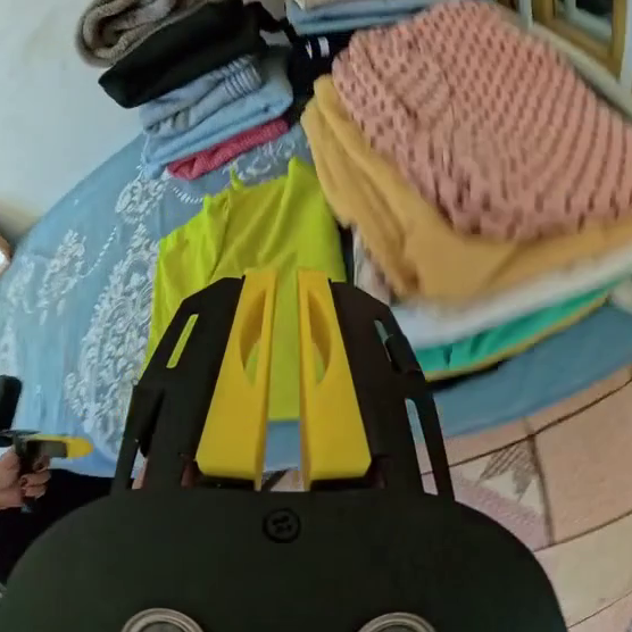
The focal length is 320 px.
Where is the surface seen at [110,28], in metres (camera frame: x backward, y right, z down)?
(-0.311, -0.332, -0.469)

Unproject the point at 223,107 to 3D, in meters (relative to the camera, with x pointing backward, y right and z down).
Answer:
(-0.483, -0.164, -0.379)

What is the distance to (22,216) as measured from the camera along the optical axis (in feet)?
3.143

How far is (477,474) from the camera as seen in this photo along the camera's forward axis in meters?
0.765

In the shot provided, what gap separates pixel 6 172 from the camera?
0.759m

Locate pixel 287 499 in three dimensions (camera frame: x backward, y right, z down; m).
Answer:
(-0.052, -0.004, 0.033)

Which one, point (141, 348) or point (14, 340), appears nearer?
point (141, 348)

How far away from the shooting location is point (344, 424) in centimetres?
7.2

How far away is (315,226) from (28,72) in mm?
1052

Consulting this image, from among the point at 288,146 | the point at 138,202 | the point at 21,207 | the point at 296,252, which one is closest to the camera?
the point at 296,252

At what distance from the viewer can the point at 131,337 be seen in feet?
1.688

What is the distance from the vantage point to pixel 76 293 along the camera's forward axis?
65.7 cm

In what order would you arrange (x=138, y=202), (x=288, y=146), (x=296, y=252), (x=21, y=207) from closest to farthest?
(x=296, y=252), (x=288, y=146), (x=138, y=202), (x=21, y=207)

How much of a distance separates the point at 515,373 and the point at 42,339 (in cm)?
100.7

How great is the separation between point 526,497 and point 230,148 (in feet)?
3.679

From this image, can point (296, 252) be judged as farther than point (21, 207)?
No

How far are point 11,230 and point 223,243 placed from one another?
4.542 feet

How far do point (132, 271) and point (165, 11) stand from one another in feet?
1.633

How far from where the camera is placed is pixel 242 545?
4.5cm

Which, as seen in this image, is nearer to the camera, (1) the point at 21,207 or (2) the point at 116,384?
(2) the point at 116,384

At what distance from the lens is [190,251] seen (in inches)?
19.12

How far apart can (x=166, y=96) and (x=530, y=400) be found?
2.298ft

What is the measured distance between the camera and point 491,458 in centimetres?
76.5
